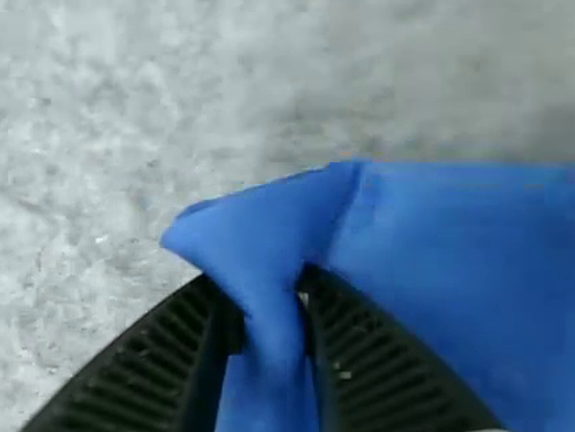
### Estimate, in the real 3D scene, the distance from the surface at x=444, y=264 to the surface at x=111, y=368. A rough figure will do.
7 cm

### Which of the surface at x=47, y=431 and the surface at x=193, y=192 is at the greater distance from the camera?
the surface at x=193, y=192

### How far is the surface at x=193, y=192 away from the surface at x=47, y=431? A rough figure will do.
7 cm

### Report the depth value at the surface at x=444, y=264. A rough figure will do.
13 cm

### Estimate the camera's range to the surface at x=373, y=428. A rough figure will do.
8 cm

